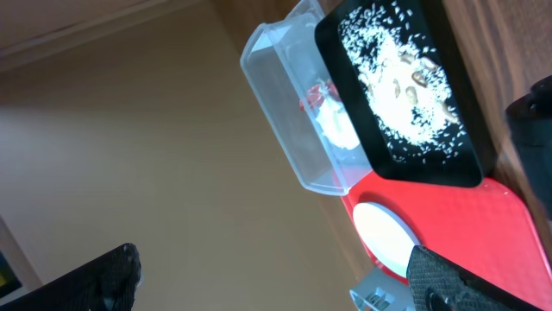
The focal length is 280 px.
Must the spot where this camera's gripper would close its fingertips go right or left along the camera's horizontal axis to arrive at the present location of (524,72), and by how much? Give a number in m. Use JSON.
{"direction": "right", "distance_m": 0.238}

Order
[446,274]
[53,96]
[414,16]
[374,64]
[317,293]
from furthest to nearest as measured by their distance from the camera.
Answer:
[317,293], [53,96], [374,64], [414,16], [446,274]

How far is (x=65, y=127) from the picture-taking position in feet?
2.288

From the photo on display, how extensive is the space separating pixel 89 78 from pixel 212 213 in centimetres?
48.2

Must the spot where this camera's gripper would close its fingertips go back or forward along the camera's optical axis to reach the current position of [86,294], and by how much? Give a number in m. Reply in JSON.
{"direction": "back", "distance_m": 0.026}

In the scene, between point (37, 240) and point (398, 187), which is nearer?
point (398, 187)

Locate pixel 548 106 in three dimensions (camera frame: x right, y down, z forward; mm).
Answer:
(131, -23, 132)

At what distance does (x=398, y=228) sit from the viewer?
0.542 metres

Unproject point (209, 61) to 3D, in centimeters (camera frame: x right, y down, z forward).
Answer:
(-18.8, -27.1, 81.8)

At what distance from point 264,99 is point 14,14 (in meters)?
0.518

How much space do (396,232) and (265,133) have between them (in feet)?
1.520

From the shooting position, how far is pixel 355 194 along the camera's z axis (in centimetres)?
64.9

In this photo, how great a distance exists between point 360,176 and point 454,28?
0.256 metres

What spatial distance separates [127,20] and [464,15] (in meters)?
0.768

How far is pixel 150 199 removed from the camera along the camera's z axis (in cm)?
74.9

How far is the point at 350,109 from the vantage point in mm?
468

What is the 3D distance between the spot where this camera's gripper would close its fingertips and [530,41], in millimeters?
308

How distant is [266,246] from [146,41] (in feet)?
2.216

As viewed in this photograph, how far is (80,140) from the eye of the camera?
0.706 m

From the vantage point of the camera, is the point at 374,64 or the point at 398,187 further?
the point at 398,187

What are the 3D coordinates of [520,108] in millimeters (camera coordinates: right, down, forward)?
(130, -24, 146)

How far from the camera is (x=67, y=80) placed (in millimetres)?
702

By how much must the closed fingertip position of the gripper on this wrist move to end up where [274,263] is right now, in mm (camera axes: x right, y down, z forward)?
(4, 294, 752)

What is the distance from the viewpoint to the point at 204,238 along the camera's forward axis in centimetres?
78.7

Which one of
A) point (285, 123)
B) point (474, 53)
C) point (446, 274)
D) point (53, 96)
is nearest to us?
point (446, 274)

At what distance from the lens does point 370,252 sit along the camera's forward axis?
0.720 metres

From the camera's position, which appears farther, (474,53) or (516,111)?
(474,53)
